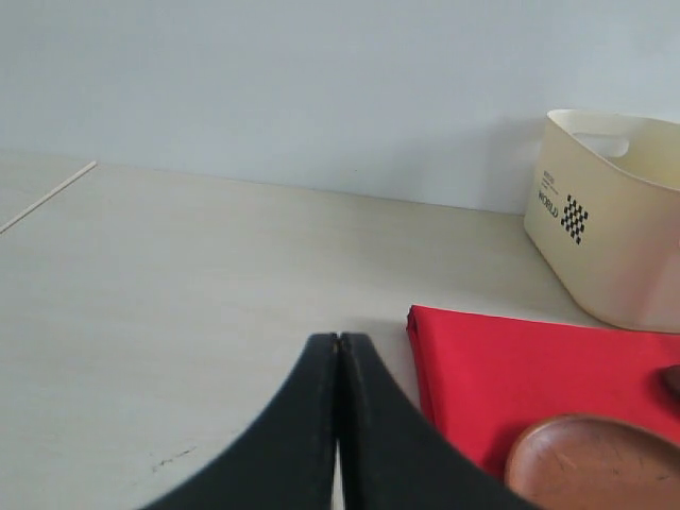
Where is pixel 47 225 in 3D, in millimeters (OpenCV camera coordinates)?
(-285, -5, 519)

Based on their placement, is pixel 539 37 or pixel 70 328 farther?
pixel 539 37

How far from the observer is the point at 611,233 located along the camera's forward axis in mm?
440

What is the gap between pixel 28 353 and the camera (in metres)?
0.365

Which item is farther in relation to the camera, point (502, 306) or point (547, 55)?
point (547, 55)

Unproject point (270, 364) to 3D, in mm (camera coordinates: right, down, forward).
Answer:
(-48, 96, 376)

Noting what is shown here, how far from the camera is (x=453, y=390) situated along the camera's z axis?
0.340 metres

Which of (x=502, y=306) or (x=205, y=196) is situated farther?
(x=205, y=196)

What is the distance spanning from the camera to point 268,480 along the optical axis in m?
0.063

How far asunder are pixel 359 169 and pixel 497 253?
0.637 feet

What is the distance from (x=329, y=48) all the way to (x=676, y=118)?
39.2 centimetres

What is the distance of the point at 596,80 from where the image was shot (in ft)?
1.870

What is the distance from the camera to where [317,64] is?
58.3 cm

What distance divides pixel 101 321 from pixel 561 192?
43.3 cm

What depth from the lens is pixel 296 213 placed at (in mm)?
599

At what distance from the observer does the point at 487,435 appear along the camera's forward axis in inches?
12.42

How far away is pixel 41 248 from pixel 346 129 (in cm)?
34.1
